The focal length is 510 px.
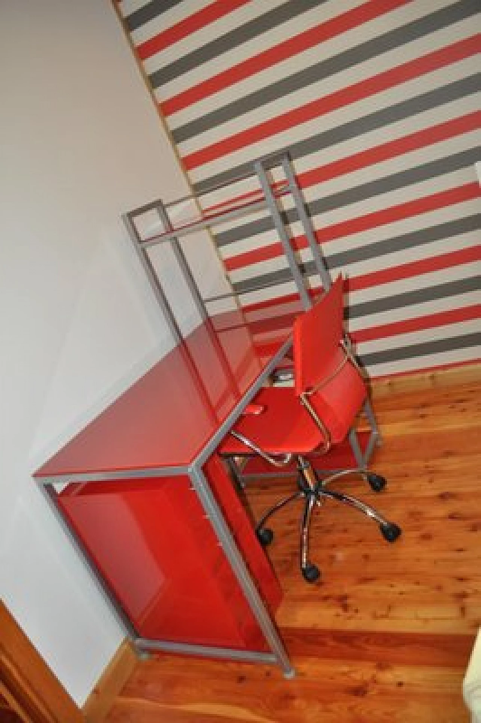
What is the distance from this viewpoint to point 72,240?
6.68 ft

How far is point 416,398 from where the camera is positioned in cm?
279

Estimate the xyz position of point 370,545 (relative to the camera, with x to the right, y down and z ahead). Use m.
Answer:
(0.50, 0.71, 1.98)

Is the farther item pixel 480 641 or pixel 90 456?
pixel 90 456

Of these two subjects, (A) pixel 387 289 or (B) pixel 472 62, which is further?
(A) pixel 387 289

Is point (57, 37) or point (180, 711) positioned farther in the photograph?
point (57, 37)

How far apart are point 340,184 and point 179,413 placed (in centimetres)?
151

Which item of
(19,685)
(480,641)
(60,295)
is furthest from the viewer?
(60,295)

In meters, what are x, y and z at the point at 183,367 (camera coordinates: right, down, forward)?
(-0.24, 0.03, 2.16)

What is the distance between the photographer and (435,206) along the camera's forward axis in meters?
2.43

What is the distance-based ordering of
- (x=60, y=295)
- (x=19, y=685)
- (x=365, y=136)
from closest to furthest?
(x=19, y=685) < (x=60, y=295) < (x=365, y=136)

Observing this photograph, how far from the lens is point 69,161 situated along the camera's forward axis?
2.08m

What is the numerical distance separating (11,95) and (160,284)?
3.14ft

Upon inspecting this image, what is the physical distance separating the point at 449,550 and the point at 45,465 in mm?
1441

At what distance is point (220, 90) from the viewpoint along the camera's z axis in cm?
257

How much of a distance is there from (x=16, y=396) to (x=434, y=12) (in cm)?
226

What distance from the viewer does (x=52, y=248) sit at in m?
1.94

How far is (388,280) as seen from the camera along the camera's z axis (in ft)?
8.70

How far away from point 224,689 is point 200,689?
9 cm

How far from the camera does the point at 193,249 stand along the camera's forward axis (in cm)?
276

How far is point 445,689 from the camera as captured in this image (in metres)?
1.40

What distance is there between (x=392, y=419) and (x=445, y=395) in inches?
12.3

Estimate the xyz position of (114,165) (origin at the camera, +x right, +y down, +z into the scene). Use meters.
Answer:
(-0.57, -0.89, 2.31)
